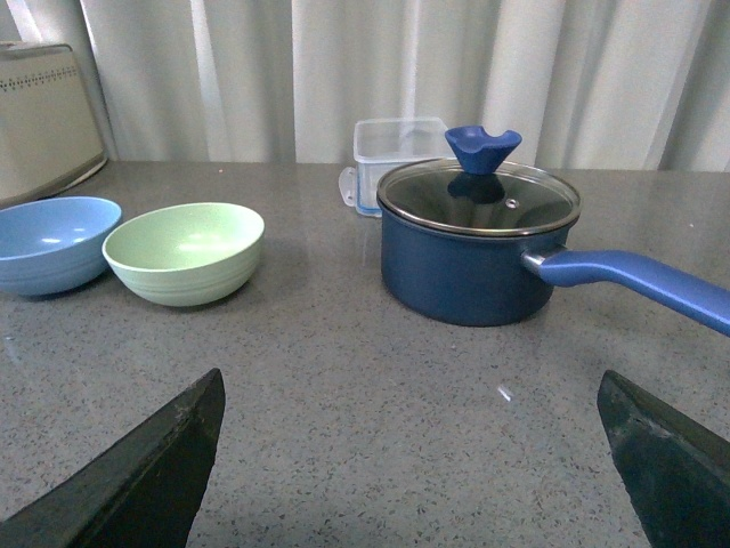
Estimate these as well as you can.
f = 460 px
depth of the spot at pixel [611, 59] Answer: Roughly 65.4 centimetres from the viewpoint.
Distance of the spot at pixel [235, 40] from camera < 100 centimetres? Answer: yep
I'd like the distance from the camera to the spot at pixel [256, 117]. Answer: About 74.0 centimetres.
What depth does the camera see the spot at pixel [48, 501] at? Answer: Depth: 6.2 centimetres.
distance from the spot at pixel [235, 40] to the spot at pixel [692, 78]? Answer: Close to 70.1 centimetres.
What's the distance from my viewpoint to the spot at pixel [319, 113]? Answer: Roughly 72.0 centimetres.
